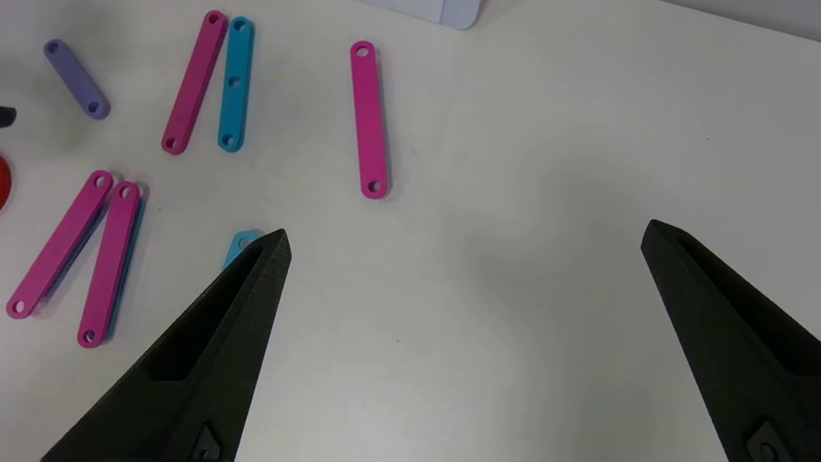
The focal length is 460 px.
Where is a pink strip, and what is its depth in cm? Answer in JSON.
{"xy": [46, 269], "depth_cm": 35.4}
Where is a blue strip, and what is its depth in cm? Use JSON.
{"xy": [234, 102], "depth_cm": 37.1}
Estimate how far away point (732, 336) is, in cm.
8.7
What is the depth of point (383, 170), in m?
0.346
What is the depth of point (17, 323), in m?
0.358
